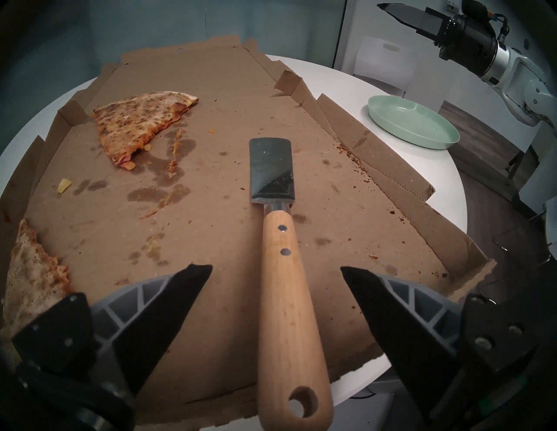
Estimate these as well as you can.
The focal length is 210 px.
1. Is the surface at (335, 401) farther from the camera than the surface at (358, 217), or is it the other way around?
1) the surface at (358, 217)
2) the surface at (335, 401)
1)
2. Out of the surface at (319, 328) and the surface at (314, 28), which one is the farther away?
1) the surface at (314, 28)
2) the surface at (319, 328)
1)
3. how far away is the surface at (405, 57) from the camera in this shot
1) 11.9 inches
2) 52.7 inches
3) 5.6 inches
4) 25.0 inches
2)
